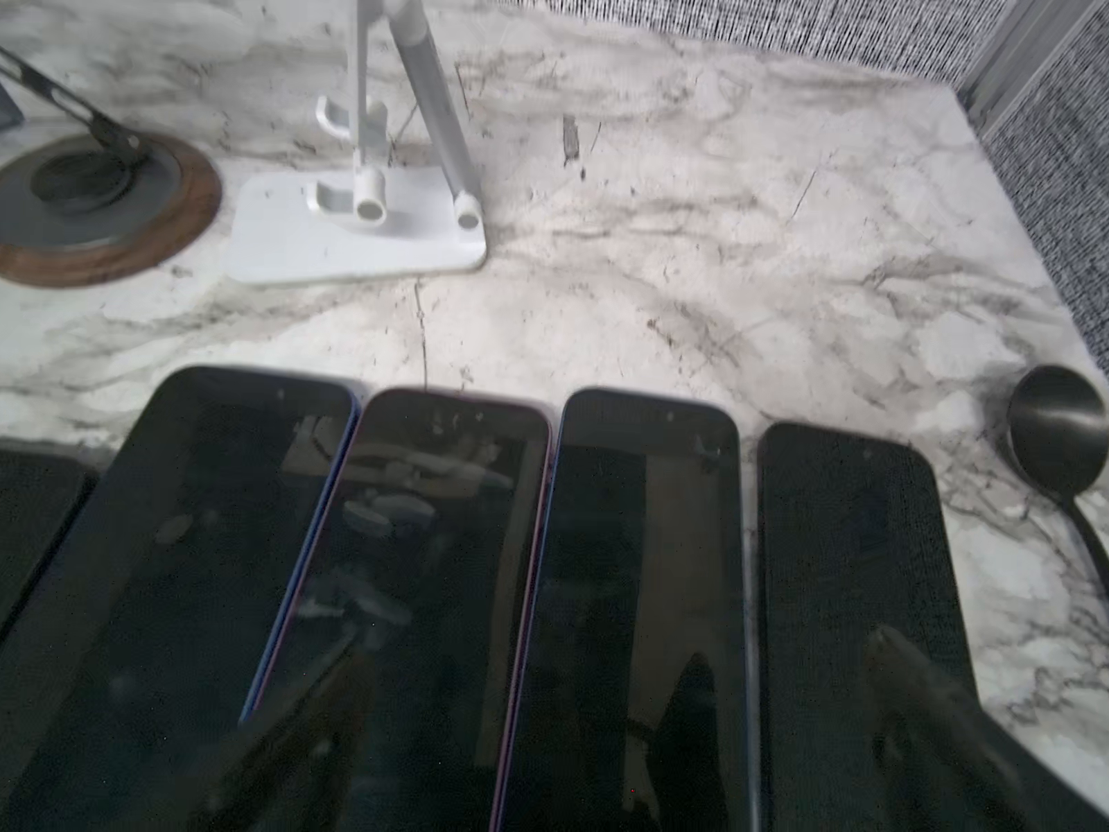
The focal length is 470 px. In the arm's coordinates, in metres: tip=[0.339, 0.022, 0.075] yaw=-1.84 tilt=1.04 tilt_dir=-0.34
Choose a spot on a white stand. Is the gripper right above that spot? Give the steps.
White stand: at (371, 220)
Going straight down, the gripper lands at: (574, 681)
Offset right in the picture ≈ -0.087 m
Offset up in the picture ≈ 0.149 m
Picture right, in the arm's axes = (cos(yaw), sin(yaw)) = (cos(-1.84), sin(-1.84)) = (-0.266, -0.964)
Picture up, in the arm's axes = (-sin(yaw), cos(yaw)) = (0.964, -0.266)
Move = offset right * picture right + offset up * picture up = -0.087 * (-0.266, -0.964) + 0.149 * (0.964, -0.266) = (0.167, 0.044) m
Goal = tip + move = (0.339, 0.022) + (0.167, 0.044) = (0.506, 0.066) m
Distance to move = sqrt(0.167^2 + 0.044^2) = 0.173 m
Lined up (within 0.02 m)? 0.173 >= 0.02, so no
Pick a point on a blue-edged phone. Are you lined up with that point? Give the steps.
Blue-edged phone: at (150, 619)
Going straight down, the gripper lands at: (574, 681)
Offset right in the picture ≈ -0.124 m
Offset up in the picture ≈ 0.014 m
Picture right, in the arm's axes = (cos(yaw), sin(yaw)) = (cos(-1.84), sin(-1.84)) = (-0.266, -0.964)
Picture up, in the arm's axes = (-sin(yaw), cos(yaw)) = (0.964, -0.266)
Move = offset right * picture right + offset up * picture up = -0.124 * (-0.266, -0.964) + 0.014 * (0.964, -0.266) = (0.046, 0.116) m
Goal = tip + move = (0.339, 0.022) + (0.046, 0.116) = (0.385, 0.138) m
Distance to move = sqrt(0.046^2 + 0.116^2) = 0.125 m
Lined up (within 0.02 m)? 0.125 >= 0.02, so no
